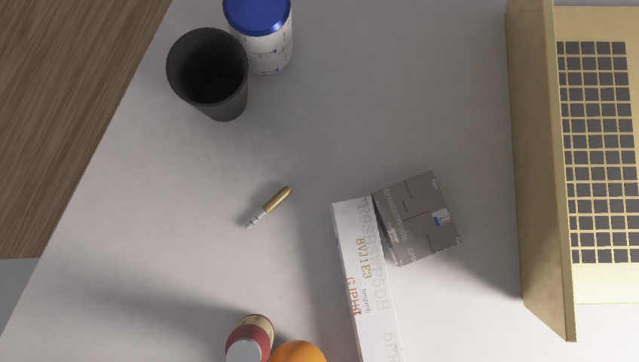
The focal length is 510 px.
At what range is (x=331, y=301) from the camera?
1.903ft

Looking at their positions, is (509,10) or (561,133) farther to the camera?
(509,10)

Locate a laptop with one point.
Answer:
(589, 155)

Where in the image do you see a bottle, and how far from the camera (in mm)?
[250, 340], 455 mm

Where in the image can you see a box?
(414,219)

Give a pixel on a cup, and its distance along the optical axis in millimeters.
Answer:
[209,72], 583 millimeters

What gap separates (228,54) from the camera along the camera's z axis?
54.1 cm

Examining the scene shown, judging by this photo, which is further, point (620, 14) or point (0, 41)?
point (0, 41)

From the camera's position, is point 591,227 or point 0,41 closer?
point 591,227

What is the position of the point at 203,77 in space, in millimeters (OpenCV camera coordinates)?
(-131, -118, 582)

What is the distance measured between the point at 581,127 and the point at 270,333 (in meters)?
0.427

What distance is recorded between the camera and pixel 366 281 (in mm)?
546

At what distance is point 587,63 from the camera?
0.613 m

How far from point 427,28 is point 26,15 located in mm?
646

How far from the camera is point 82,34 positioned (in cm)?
100.4

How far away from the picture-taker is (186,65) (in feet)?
1.753

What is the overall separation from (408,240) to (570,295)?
0.210m

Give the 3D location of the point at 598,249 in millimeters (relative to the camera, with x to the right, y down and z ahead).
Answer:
(319, 78, 587)

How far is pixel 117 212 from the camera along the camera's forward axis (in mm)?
583

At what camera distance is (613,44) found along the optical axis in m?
0.618

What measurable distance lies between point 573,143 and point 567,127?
0.068ft
